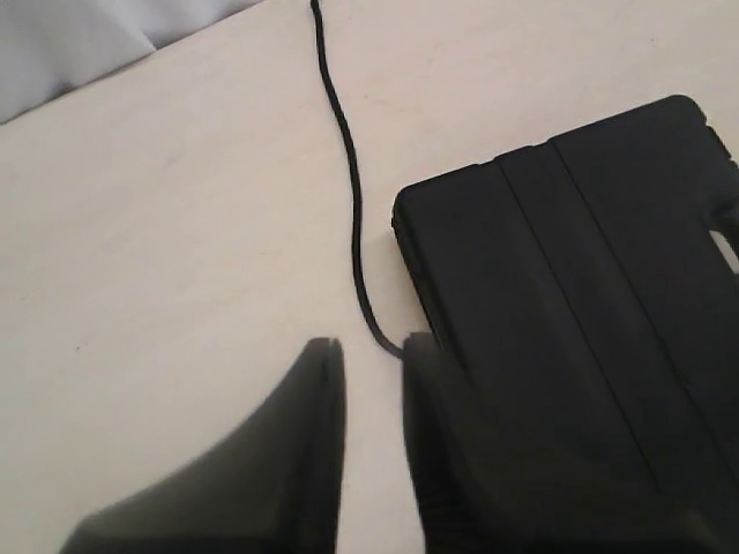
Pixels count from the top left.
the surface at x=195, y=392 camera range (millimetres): 408
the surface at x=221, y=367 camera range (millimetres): 414
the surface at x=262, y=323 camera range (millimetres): 423
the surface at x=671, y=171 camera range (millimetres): 363
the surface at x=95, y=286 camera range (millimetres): 451
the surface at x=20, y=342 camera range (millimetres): 440
